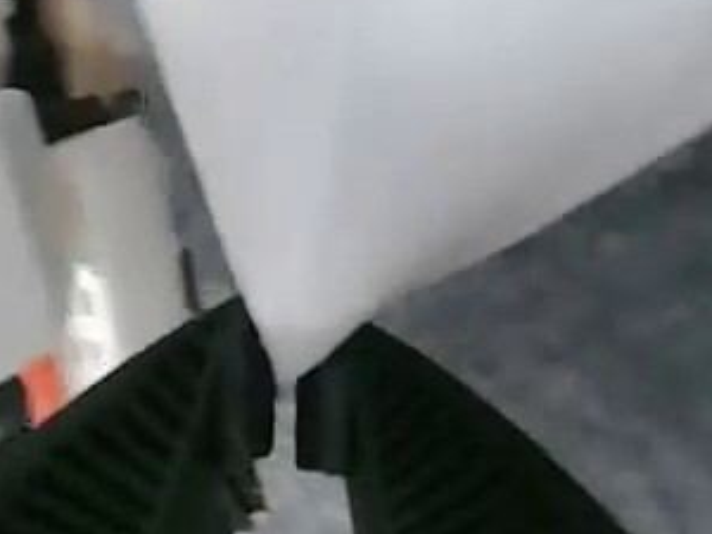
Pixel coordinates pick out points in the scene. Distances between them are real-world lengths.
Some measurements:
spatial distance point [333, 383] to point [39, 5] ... 11.0 centimeters
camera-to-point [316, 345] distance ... 13.1 centimeters
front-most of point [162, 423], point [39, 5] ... point [162, 423]
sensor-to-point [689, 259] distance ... 11.0 centimeters
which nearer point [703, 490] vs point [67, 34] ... point [703, 490]
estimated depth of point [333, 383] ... 12.2 centimeters
